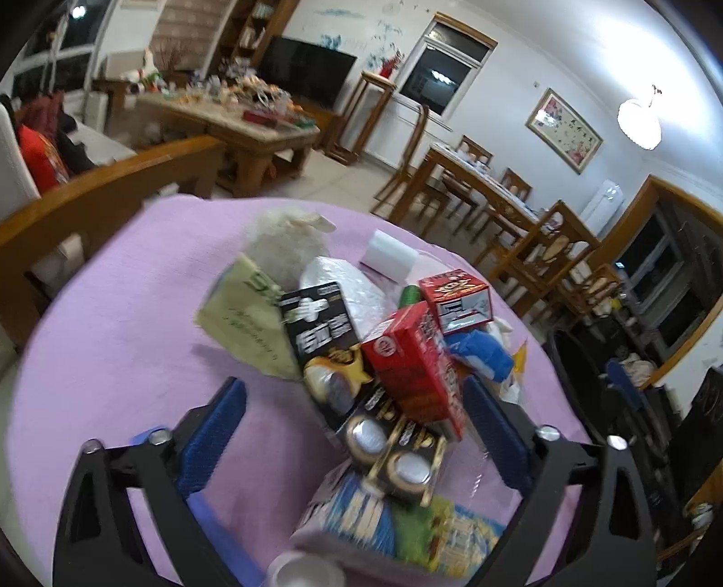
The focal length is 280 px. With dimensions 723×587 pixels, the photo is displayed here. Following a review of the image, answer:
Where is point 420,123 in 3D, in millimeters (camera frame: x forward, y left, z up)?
(1875, -469, 1343)

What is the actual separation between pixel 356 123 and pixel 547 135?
8.242ft

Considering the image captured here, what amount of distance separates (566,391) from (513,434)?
12.96 inches

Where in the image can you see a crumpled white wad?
(288, 235)

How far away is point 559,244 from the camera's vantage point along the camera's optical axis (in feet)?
5.010

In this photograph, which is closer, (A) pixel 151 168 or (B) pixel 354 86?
(A) pixel 151 168

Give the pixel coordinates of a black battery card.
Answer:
[334,356]

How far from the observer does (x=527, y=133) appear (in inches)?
106.62

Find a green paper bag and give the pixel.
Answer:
[243,311]

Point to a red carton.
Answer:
(416, 366)

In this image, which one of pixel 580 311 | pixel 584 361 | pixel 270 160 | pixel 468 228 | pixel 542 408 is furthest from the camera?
pixel 468 228

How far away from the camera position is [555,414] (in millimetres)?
249

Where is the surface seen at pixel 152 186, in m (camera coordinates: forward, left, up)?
(0.589, 0.591, 0.311)

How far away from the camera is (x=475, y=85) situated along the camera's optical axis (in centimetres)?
260.2

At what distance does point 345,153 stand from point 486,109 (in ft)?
6.338

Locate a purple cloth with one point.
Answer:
(125, 342)

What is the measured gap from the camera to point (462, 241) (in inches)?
118.22

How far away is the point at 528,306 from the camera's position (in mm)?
1940

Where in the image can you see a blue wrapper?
[478, 355]

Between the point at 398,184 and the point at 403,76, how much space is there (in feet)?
6.520

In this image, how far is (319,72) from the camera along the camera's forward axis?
103.97 inches

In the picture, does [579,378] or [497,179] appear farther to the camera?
[497,179]

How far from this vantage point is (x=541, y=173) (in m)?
2.911
